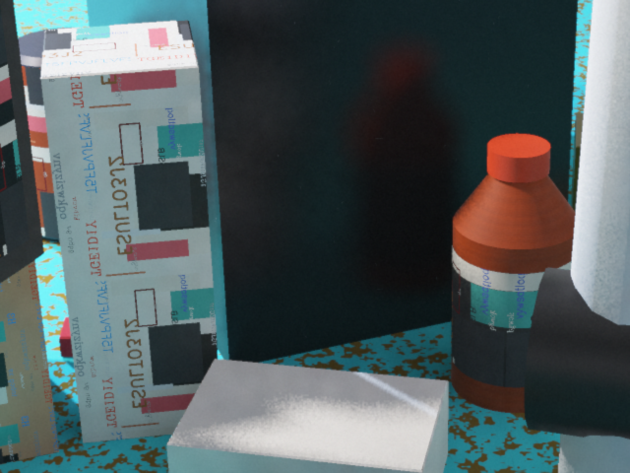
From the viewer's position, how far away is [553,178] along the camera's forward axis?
821mm

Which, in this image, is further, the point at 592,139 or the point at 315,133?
the point at 315,133

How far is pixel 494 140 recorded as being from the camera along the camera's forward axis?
72.8cm

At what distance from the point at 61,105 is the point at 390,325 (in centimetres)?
24.7

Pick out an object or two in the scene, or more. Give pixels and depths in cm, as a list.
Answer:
- bottle [504, 269]: 71.7 cm

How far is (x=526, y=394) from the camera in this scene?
1.832ft

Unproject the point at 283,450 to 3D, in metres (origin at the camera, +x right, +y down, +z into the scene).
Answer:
(-0.013, 0.093, 0.652)

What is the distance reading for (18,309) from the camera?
69.2 cm

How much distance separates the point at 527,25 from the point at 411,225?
0.397 ft

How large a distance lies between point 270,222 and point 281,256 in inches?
0.84

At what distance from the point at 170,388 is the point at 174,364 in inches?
0.55

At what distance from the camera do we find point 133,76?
65.9 centimetres

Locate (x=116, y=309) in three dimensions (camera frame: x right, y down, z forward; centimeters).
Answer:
(-9.4, 3.5, 70.8)

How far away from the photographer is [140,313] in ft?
2.330

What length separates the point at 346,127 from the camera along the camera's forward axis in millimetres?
763

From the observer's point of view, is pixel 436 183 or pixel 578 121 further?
pixel 578 121

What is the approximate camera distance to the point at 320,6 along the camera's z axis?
731 mm

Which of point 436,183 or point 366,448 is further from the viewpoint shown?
point 436,183
